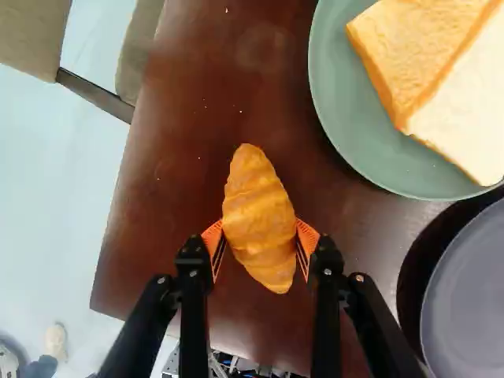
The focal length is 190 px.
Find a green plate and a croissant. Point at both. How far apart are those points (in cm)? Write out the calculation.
Green plate: at (392, 161), depth ≈ 18.4 cm
Croissant: at (257, 210), depth ≈ 15.1 cm
Offset in the image plane ≈ 14.0 cm
Depth offset = 18.4 - 15.1 = 3.3 cm
Straight-line distance = √(offset in the image plane² + depth offset²) = √(14.0² + 3.3²) = 14.4 cm
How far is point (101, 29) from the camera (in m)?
0.853
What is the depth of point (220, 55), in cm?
18.1
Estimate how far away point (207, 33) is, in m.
0.179
